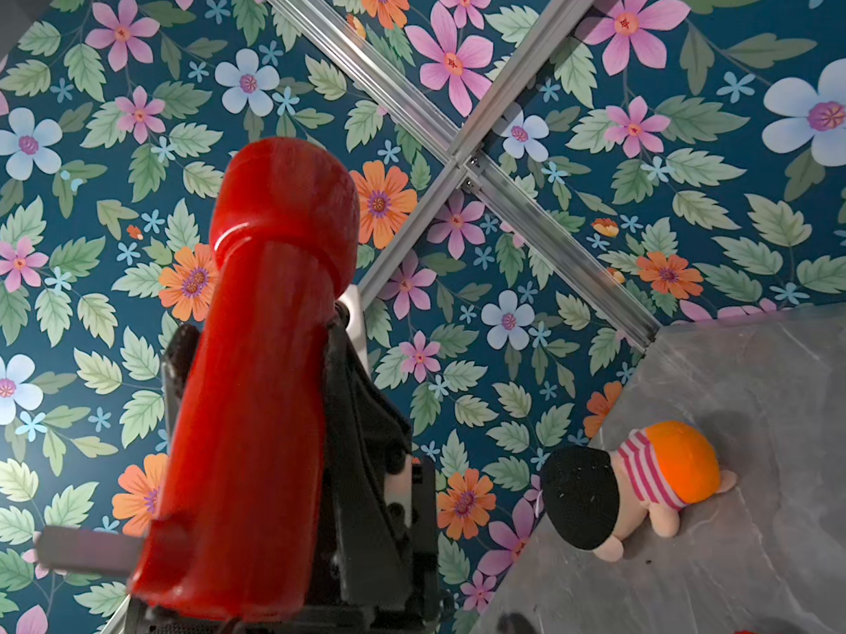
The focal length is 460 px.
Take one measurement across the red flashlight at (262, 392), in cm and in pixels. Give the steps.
Actual size: about 12.0 cm
Edges: (211, 619), (318, 147)
Size in pixels = sqrt((318 - 211)^2 + (619 - 147)^2) = 484 px
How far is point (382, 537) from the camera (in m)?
0.137
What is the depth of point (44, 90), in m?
0.587
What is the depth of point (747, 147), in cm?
41.4
